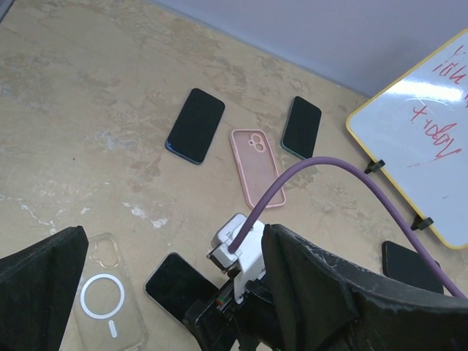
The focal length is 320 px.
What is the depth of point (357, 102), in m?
0.756
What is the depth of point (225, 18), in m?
0.679
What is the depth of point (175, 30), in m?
0.637
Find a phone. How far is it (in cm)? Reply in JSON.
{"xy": [190, 138], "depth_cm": 53.6}
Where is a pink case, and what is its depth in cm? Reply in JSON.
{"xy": [252, 151], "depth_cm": 57.8}
